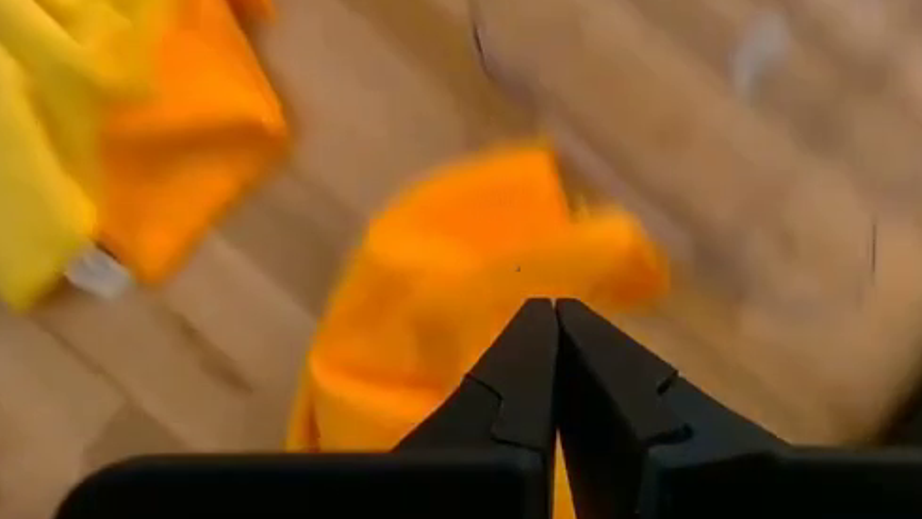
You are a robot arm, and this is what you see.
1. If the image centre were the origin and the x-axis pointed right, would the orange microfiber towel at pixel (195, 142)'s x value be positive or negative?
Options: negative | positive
negative
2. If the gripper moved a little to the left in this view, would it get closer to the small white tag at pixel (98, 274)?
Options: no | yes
yes
